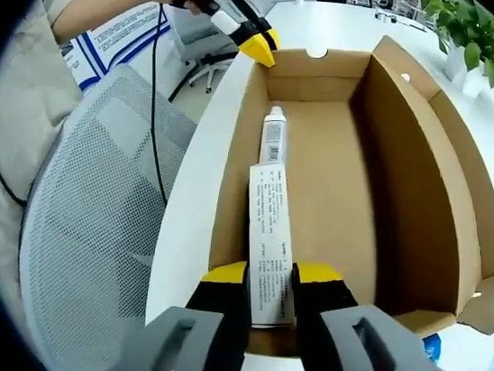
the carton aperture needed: 26 millimeters
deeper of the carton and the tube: the tube
